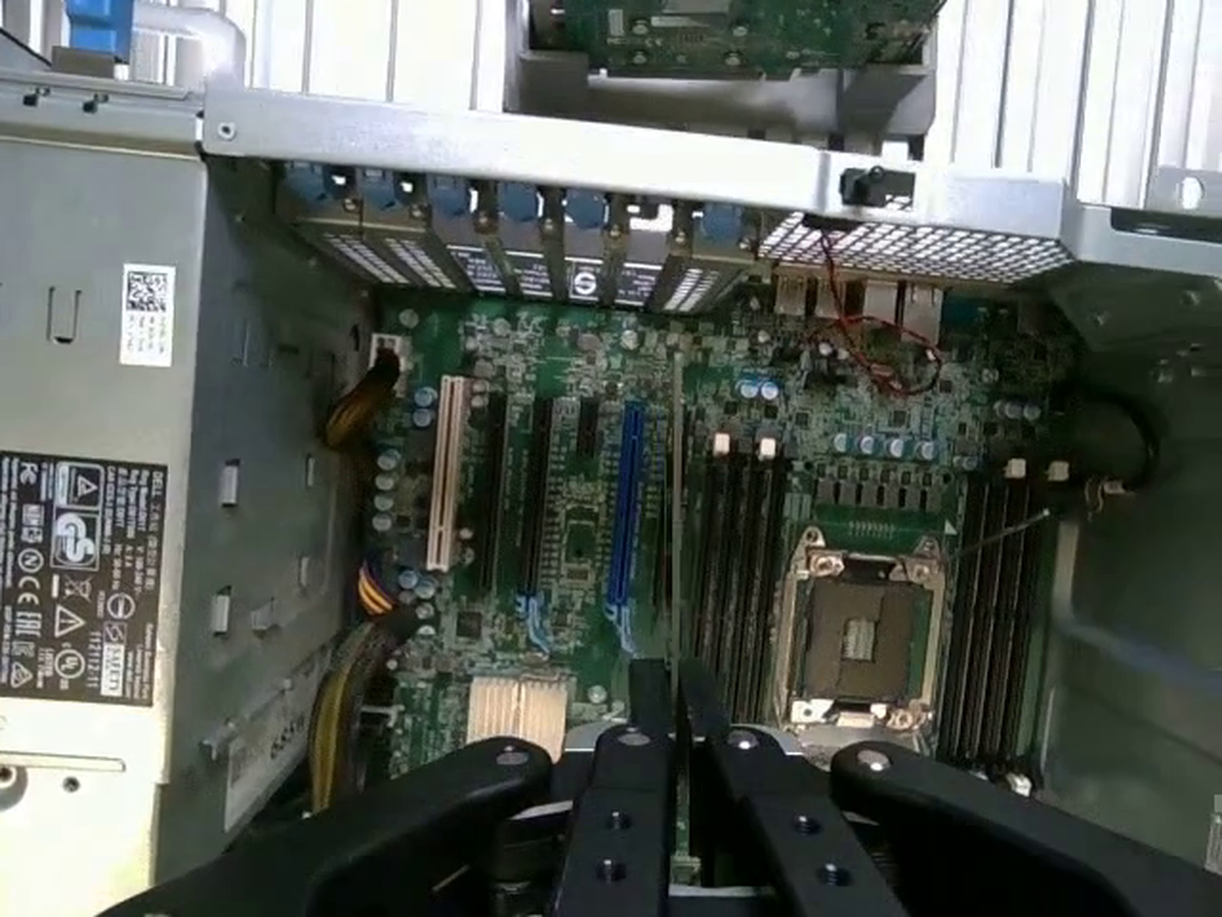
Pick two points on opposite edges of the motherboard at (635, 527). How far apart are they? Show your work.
Actual size ≈ 30.2 cm
Opposite edges: (367, 532), (1012, 522)
Apparent size = √((1012 - 367)² + (532 - 522)²) = 645 px
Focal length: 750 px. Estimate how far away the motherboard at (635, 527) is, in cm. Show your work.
Distance from the camera = focal length · actual size / apparent size = 750 · 30.2 / 645 = 35.1 cm
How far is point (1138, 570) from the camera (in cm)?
31.3
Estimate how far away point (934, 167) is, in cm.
19.7
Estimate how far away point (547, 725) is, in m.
0.343
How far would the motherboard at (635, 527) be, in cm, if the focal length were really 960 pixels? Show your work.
Distance from the camera = focal length · actual size / apparent size = 960 · 30.2 / 645 = 44.9 cm
